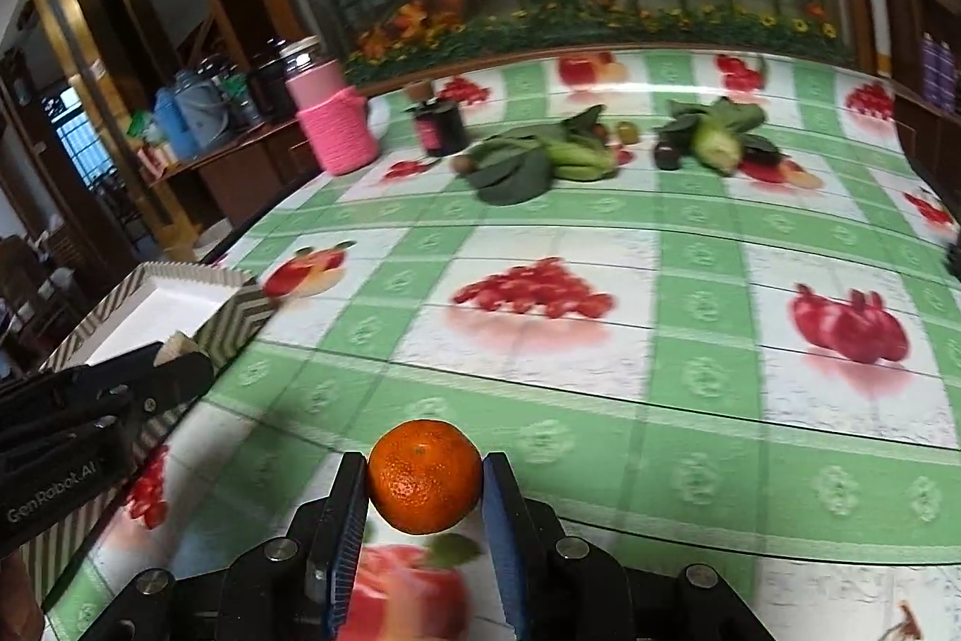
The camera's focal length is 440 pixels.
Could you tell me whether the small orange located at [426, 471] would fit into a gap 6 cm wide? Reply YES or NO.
YES
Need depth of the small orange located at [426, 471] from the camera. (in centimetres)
10.9
